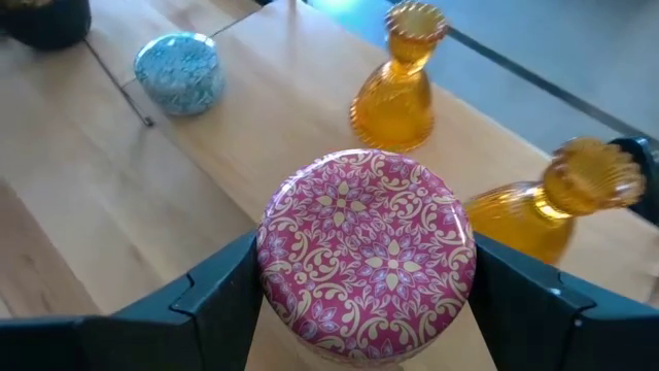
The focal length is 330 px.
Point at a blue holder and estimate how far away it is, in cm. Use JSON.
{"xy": [177, 61], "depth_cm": 24.0}
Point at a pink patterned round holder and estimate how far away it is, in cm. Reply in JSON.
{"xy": [367, 248], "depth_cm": 8.6}
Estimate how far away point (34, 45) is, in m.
0.357
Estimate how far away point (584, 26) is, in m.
1.726
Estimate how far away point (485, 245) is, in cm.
9.0
